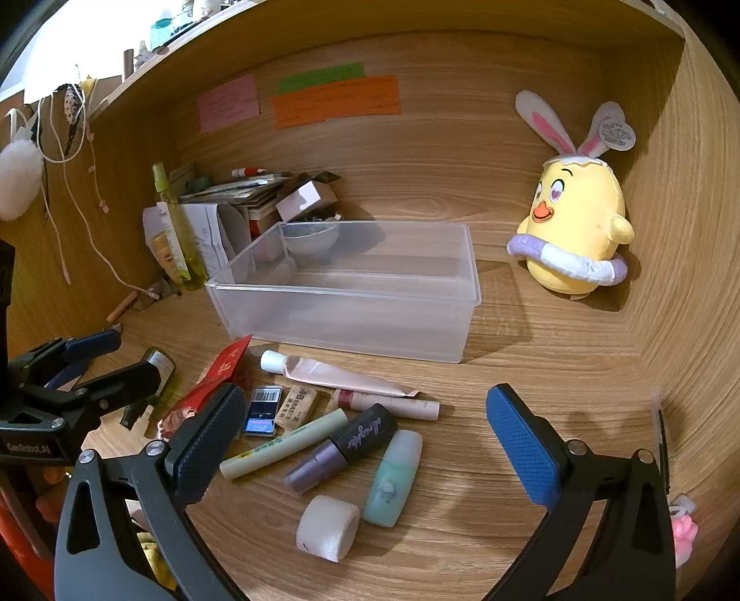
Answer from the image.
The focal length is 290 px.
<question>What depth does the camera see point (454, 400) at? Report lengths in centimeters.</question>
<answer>21.9 cm</answer>
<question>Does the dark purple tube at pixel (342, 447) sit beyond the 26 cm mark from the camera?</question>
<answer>No</answer>
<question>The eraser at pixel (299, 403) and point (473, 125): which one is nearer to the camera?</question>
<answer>The eraser at pixel (299, 403)</answer>
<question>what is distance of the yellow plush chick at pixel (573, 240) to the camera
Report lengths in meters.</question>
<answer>0.240 m</answer>
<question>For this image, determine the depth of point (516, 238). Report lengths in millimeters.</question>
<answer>300 mm</answer>
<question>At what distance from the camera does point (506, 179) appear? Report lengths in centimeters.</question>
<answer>35.9 cm</answer>
